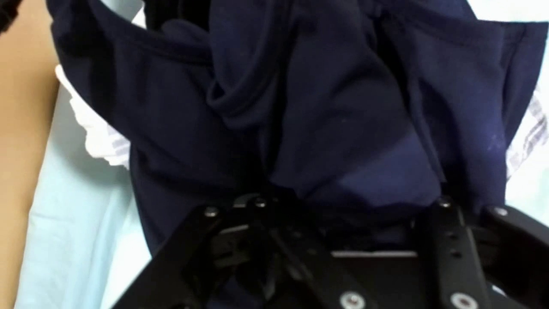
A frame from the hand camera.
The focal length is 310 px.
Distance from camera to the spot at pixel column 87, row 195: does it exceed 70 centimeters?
No.

